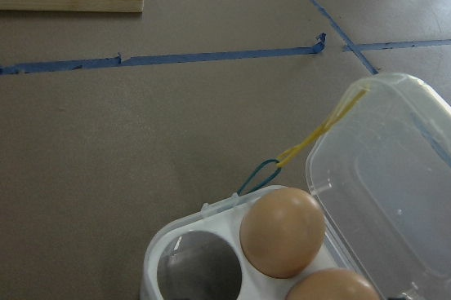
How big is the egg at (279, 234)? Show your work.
Actual size ≈ 4.6 cm
Edge pixels: (251, 263), (314, 200)
Apparent size = sqrt((314 - 251)^2 + (263 - 200)^2) = 89 px
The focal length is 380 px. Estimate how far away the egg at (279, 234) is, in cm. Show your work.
Depth = focal length * actual size / apparent size = 380 * 4.6 / 89 = 19.6 cm
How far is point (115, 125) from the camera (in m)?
0.261
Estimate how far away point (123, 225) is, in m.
0.217
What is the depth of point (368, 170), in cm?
20.9
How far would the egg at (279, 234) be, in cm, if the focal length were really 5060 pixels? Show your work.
Depth = focal length * actual size / apparent size = 5060 * 4.6 / 89 = 261.5 cm
